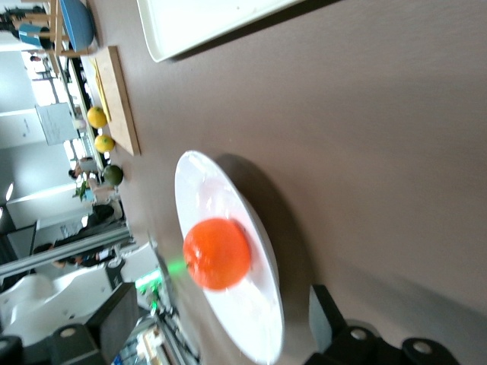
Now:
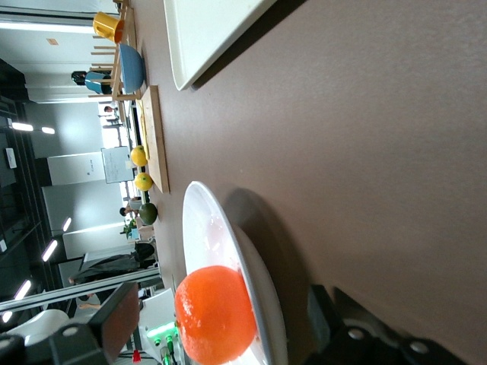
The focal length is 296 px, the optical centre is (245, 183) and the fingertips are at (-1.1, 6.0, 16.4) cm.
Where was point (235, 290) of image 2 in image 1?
[233, 235]
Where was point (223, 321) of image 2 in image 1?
[227, 257]
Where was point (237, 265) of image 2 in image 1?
[229, 215]
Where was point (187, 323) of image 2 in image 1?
[199, 263]
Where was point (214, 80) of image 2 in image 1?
[196, 59]
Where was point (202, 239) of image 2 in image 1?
[193, 198]
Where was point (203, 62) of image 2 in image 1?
[190, 45]
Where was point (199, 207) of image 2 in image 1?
[193, 172]
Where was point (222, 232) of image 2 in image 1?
[215, 190]
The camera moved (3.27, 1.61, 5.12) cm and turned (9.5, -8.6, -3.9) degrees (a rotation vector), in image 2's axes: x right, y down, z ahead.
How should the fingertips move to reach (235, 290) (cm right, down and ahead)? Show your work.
Match in image 1: (233, 235)
Lens distortion: small
Without the rotation = (233, 235) rotated by (-9.5, 8.6, 3.9) degrees = (273, 289)
Disparity in x = 273 − 235 = 38 px
Pixels from centre = 273 − 245 = 28 px
Depth = (focal length × move right − pixels from centre × move ahead) / disparity = (296 × 3.27 − 28 × 5.12) / 38 = (967.92 − 143.36) / 38 = 824.56 / 38 = 21.7 cm
Right of the camera = (x − centre x) × depth / focal length = (235 − 245) × 21.7 / 296 = -0.7 cm
Down from the camera = (y − centre y) × depth / focal length = (290 − 183) × 21.7 / 296 = 7.8 cm
Offset = (right, down, depth) − fingertips = (-0.7, 7.8, 21.7) − (-1.1, 6.0, 16.4) = (0.4, 1.8, 5.3) cm
Between the fingers? no
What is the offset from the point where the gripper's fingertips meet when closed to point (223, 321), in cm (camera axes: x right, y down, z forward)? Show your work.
Match in image 1: (227, 257)
Lens distortion: small
Without the rotation = (227, 257) rotated by (-9.5, 8.6, 3.9) degrees = (265, 312)
Disparity in x = 265 − 223 = 42 px
Pixels from centre = 265 − 245 = 20 px
Depth = (focal length × move right − pixels from centre × move ahead) / disparity = (296 × 3.27 − 20 × 5.12) / 42 = (967.92 − 102.4) / 42 = 865.52 / 42 = 20.6 cm
Right of the camera = (x − centre x) × depth / focal length = (223 − 245) × 20.6 / 296 = -1.5 cm
Down from the camera = (y − centre y) × depth / focal length = (321 − 183) × 20.6 / 296 = 9.6 cm
Offset = (right, down, depth) − fingertips = (-1.5, 9.6, 20.6) − (-1.1, 6.0, 16.4) = (-0.4, 3.6, 4.2) cm
Between the fingers? no
